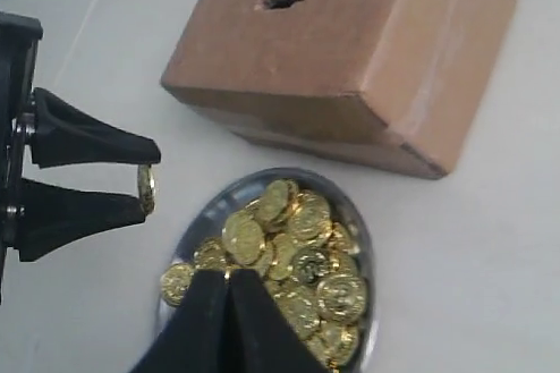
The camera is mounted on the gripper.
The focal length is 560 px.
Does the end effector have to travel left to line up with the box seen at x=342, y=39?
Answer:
No.
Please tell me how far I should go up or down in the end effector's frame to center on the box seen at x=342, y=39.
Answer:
Up: 1 in.
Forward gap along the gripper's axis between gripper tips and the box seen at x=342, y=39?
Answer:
8 in.
